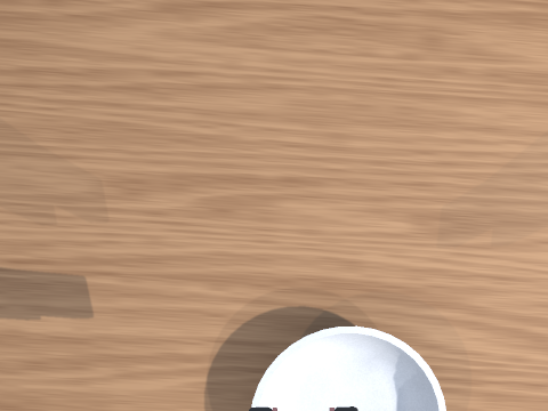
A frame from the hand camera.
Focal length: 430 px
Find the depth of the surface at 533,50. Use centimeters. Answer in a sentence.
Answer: The camera is 18.6 centimetres from the surface at 533,50.
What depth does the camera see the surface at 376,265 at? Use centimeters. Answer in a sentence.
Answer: The surface at 376,265 sits about 19.0 centimetres away.
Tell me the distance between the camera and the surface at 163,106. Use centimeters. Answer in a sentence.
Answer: Its depth is about 19.1 centimetres.
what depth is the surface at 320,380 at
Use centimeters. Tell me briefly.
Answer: Looks like 18.8 centimetres.
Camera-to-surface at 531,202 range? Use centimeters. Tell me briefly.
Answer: Around 18.8 centimetres.
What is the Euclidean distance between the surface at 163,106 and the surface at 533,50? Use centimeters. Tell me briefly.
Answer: Roughly 16.8 centimetres in a straight line.
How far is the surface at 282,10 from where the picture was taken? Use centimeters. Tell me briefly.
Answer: Approximately 18.9 centimetres.
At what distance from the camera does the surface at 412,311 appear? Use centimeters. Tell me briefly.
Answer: Estimated at 19.0 centimetres.
